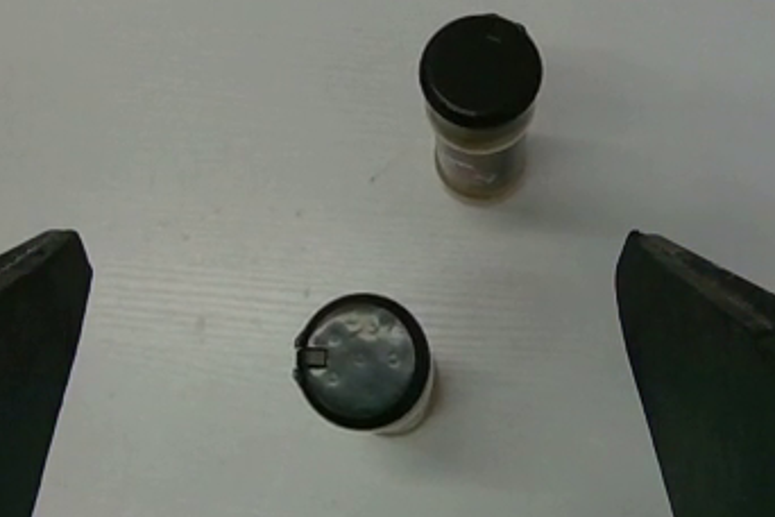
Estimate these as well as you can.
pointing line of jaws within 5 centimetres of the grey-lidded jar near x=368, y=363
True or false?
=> False
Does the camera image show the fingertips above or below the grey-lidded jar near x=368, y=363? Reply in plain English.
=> The fingertips appear above the grey-lidded jar near x=368, y=363 in the camera image.
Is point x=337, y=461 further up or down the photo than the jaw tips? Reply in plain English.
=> In the photo, point x=337, y=461 appears further down.
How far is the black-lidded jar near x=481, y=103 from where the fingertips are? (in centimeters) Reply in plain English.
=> Distance is 15.1 centimetres.
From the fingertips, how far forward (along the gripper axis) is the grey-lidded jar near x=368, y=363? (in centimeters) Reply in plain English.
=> Roughly 3.9 centimetres.
